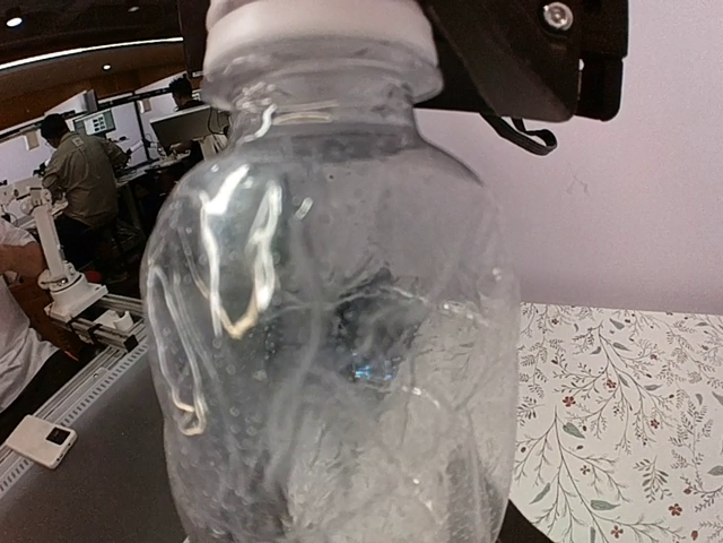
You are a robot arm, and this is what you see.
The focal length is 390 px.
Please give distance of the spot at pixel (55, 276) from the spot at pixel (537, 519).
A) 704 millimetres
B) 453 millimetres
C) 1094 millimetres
C
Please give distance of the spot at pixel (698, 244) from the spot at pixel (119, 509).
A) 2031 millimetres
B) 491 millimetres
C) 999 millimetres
C
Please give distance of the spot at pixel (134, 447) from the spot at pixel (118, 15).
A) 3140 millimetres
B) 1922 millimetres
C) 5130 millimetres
C
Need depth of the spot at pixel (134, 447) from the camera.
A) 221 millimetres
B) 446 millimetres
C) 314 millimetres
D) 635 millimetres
B
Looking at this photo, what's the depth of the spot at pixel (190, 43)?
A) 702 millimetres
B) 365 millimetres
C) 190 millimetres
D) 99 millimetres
A
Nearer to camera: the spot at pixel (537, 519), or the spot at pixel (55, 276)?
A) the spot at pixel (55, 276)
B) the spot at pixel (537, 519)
B
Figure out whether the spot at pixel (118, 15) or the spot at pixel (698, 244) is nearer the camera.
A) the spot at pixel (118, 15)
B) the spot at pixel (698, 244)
B
